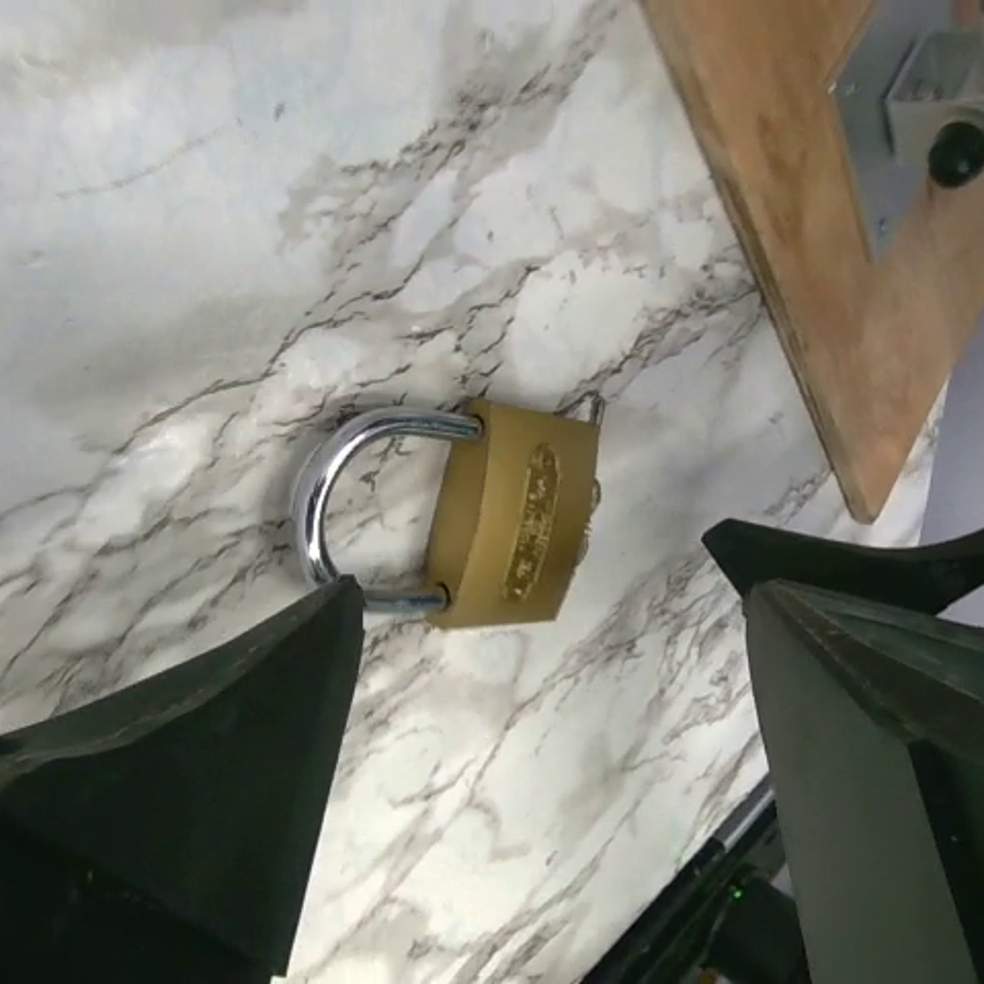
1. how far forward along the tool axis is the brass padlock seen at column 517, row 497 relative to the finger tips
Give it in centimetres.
around 6.9 cm
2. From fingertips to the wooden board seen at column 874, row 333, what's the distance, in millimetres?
around 315 mm
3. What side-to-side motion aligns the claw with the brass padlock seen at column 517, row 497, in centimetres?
left by 1.4 cm
